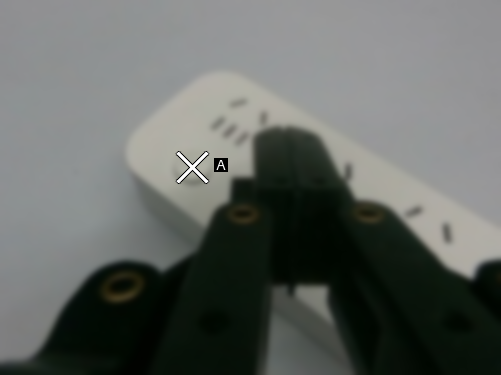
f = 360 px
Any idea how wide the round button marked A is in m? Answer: 0.014
